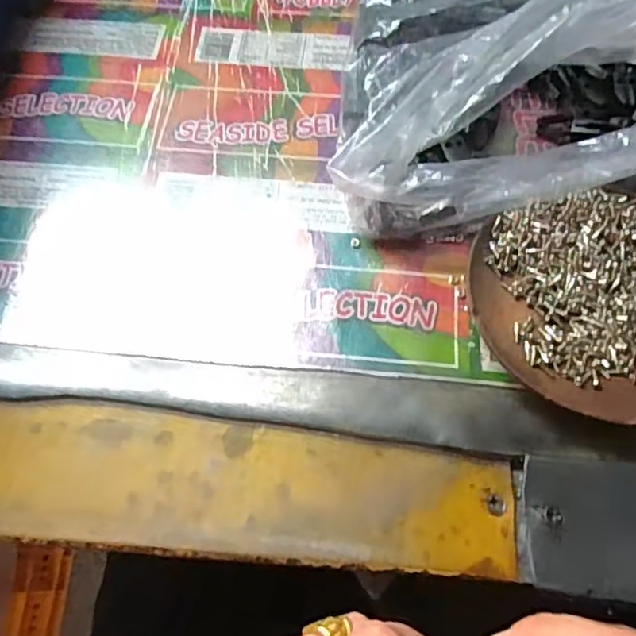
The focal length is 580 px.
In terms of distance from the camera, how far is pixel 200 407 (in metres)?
0.257

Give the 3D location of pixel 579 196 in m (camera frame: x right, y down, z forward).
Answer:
(0.127, -0.060, 0.273)

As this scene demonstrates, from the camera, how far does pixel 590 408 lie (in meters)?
0.234

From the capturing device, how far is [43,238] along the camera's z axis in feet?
0.975

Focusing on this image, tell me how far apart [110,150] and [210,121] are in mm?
58

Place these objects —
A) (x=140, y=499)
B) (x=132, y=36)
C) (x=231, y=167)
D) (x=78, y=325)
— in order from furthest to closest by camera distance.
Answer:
1. (x=132, y=36)
2. (x=231, y=167)
3. (x=78, y=325)
4. (x=140, y=499)

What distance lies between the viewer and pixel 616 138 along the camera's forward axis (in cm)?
26.2

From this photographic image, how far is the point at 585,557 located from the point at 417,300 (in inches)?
4.90

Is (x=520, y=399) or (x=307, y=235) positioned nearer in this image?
(x=520, y=399)

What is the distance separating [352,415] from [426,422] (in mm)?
32

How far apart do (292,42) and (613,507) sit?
303 mm

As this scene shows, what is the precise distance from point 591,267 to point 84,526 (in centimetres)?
24.5

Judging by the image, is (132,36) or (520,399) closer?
(520,399)

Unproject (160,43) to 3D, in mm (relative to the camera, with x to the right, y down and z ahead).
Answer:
(-98, -172, 349)

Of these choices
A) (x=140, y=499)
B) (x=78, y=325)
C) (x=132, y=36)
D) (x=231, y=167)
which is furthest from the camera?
(x=132, y=36)

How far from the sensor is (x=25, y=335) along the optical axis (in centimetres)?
27.8

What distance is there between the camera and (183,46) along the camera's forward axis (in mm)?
347

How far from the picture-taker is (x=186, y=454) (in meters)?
0.252

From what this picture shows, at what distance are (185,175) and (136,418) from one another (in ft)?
0.437

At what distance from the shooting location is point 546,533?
22.6cm

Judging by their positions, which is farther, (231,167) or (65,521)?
(231,167)

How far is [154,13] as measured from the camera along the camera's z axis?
36.0 centimetres

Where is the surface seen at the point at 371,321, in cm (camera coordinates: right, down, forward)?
(2.6, 0.0, 27.2)
